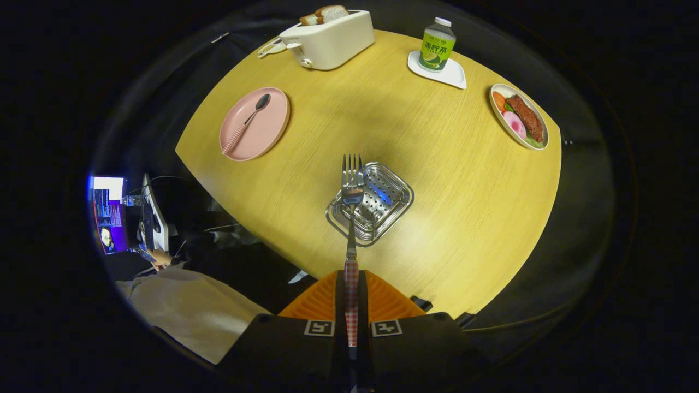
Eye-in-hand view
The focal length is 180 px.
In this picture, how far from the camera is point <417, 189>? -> 285 millimetres
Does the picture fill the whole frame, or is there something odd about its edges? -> Dark edges with a curved fisheye view
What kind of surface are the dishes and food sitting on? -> They are on a light, yellowish wood-look table.
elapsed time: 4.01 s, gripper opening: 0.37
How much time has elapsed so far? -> 4.01 s
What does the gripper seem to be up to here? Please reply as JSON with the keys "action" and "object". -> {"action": "holding over a metal drainer tray, perhaps to pick up or put down", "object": "fork"}
